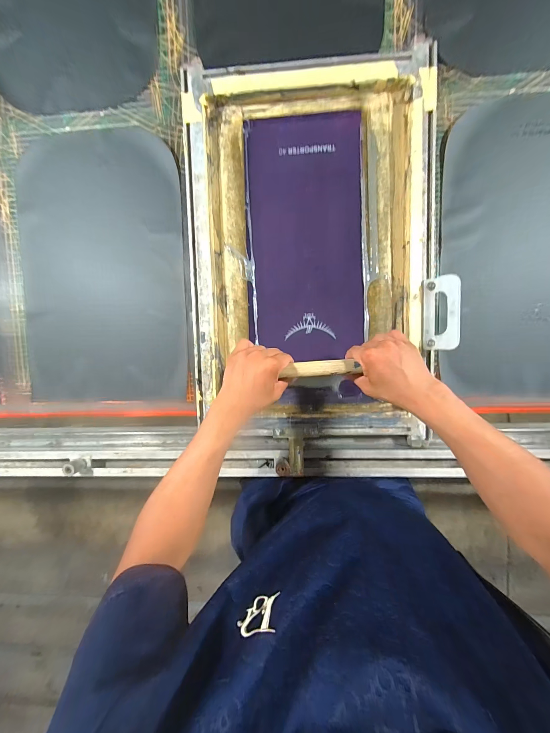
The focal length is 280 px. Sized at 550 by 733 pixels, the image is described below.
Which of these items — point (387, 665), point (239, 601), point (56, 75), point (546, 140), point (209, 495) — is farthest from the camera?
point (56, 75)

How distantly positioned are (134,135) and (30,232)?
0.271m

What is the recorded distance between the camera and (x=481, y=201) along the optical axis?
0.492 m

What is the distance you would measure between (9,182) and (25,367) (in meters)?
0.365

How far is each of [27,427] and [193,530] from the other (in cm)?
49.7

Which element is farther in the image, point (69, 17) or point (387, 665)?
point (69, 17)

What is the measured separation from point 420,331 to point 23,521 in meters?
2.085

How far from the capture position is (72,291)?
0.552 meters

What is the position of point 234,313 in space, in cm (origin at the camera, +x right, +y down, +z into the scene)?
(-7.7, -10.0, 54.1)

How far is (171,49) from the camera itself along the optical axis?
1.689ft

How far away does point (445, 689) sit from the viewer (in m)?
0.153

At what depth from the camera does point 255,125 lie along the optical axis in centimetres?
51.3

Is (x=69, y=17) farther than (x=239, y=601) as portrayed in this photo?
Yes

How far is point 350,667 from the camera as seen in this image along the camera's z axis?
0.167 metres

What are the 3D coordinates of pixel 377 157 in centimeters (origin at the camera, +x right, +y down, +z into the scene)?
(17.8, -36.6, 49.7)

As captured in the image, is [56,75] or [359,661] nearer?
[359,661]

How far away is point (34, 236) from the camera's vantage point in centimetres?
54.2

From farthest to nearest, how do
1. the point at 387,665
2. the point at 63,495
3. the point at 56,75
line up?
1. the point at 63,495
2. the point at 56,75
3. the point at 387,665

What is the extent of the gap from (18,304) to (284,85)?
65.7 cm

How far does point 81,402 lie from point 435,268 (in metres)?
0.717

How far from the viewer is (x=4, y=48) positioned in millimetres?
538

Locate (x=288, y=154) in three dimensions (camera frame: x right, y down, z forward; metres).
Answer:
(0.025, -0.382, 0.512)

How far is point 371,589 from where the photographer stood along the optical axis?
8.49 inches
